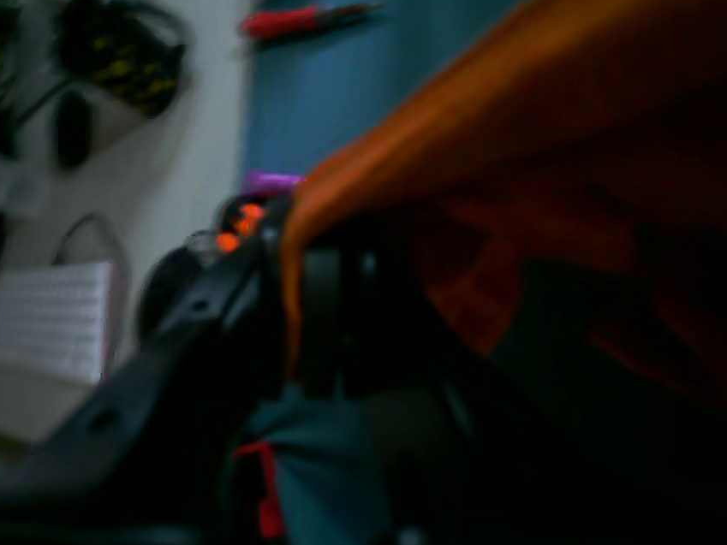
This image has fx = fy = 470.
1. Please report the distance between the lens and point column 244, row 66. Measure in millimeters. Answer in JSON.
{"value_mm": 406}
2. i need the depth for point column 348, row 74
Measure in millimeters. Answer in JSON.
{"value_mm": 329}
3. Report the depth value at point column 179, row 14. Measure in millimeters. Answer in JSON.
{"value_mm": 498}
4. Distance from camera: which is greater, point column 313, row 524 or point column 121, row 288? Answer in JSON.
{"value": "point column 121, row 288"}
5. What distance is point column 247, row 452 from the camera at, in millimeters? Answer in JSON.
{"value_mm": 300}
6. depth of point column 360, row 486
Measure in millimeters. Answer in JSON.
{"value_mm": 260}
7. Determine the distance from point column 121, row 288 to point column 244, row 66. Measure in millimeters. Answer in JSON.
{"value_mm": 247}
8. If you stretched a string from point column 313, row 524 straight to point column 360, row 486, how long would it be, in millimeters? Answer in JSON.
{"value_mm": 41}
